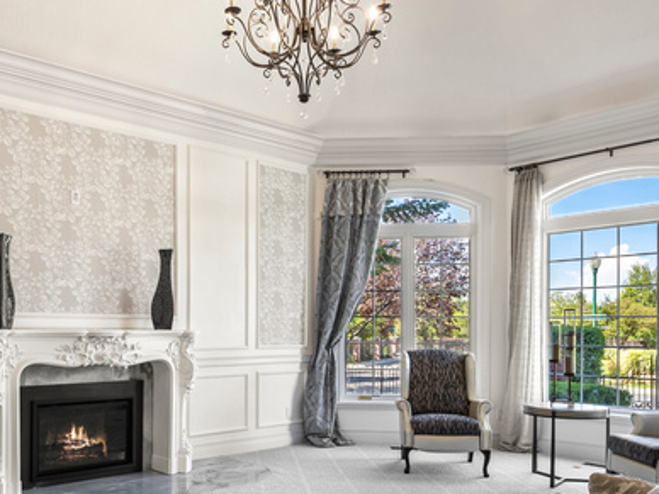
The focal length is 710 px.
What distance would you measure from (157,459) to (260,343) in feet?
5.02

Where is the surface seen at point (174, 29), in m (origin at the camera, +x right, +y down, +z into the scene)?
(-1.19, -1.58, 5.40)

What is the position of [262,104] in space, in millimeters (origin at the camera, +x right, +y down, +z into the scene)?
(-634, -1201, 6383)

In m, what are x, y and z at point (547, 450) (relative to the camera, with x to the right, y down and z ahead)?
(1.87, 1.84, 6.47)

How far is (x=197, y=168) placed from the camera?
237 inches

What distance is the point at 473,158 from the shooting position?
23.4ft

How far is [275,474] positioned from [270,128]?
3.03 m

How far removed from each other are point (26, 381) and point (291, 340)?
2748 mm

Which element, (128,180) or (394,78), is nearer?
(128,180)

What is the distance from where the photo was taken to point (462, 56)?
259 inches

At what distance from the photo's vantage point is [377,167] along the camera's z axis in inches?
281

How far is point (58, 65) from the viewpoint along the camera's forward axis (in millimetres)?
4892

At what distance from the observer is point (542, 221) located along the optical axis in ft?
22.7

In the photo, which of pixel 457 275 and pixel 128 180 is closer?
pixel 128 180

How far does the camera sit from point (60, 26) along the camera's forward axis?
15.9 feet

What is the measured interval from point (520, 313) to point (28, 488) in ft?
14.6

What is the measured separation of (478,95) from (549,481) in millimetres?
3436

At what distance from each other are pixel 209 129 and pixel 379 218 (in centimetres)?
186

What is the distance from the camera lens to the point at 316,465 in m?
5.64

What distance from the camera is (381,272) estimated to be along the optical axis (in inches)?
284
